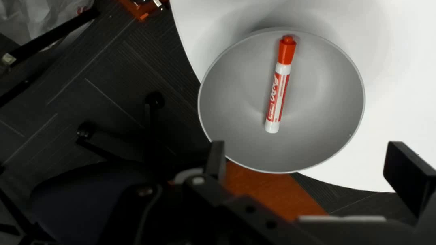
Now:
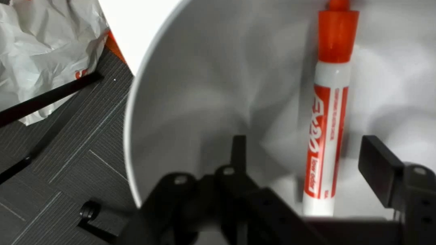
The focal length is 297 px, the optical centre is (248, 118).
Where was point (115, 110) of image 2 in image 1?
[110, 44]
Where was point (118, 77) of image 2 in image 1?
[114, 15]
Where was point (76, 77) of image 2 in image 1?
[78, 12]
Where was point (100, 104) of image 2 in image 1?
[96, 38]
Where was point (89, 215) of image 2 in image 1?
[86, 135]
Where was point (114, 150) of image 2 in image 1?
[109, 80]
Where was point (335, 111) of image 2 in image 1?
[282, 84]
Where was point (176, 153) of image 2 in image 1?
[213, 98]
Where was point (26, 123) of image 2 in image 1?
hidden
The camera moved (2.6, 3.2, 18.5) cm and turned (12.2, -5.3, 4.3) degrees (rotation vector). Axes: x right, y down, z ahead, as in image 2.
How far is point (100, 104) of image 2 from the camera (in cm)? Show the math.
Match in image 1: (96, 38)
Lens distortion: small
Without the rotation = (96, 38) rotated by (-12.2, 5.3, -4.3) degrees = (130, 115)
Disparity in x = 130 - 100 = 30 px
Pixels from centre = 130 - 248 = -118 px
Depth = (focal length · move right - pixels from centre · move ahead) / disparity = (297 · 2.6 - (-118) · 18.5) / 30 = (772.2 - (-2183)) / 30 = 2955.2 / 30 = 98.5 cm
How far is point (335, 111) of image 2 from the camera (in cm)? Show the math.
Match in image 1: (282, 84)
Lens distortion: small
Without the rotation = (282, 84) rotated by (-12.2, 5.3, -4.3) degrees = (310, 144)
Disparity in y = 144 - 111 = 33 px
Pixels from centre = 144 - 118 = 26 px
Depth = (focal length · move down - pixels from centre · move ahead) / disparity = (297 · 3.2 - 26 · 18.5) / 33 = (950.4 - 481) / 33 = 469.4 / 33 = 14.2 cm
